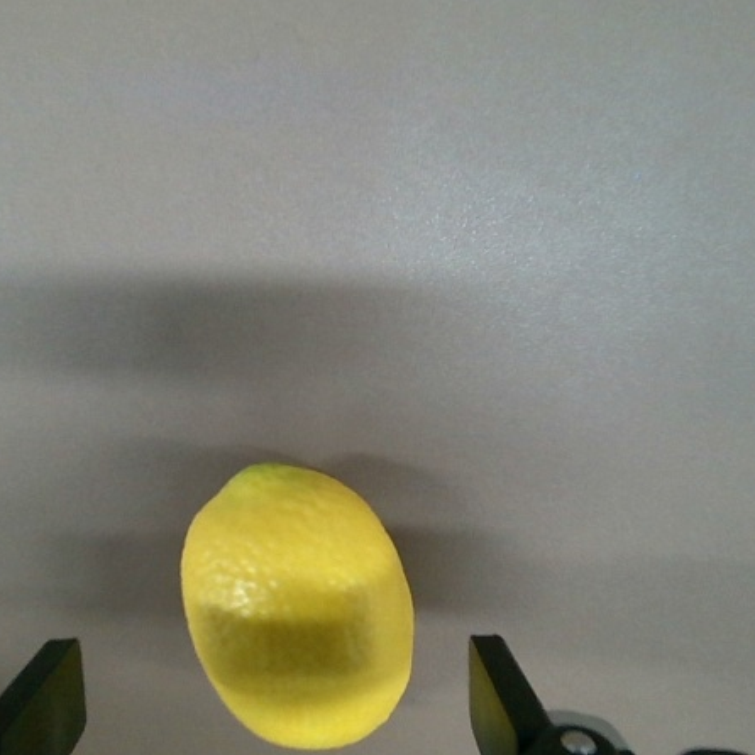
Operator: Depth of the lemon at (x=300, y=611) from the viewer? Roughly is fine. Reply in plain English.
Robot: In camera coordinates, the lemon at (x=300, y=611) has a depth of 16 centimetres.
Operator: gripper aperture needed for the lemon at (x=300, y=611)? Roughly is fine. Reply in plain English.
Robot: In reality, the lemon at (x=300, y=611) is 6 centimetres wide.
